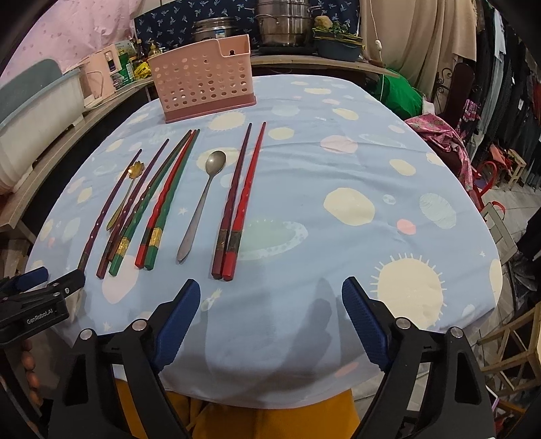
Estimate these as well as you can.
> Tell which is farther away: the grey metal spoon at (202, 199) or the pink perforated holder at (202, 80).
pink perforated holder
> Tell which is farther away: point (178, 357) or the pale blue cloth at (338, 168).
pale blue cloth at (338, 168)
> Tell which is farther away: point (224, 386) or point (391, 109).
point (391, 109)
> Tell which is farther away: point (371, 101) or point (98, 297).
point (371, 101)
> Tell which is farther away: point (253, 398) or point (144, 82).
point (144, 82)
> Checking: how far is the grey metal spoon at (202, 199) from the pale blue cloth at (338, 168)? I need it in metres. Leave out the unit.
0.144
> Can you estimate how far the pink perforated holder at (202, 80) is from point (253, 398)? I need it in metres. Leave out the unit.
0.426
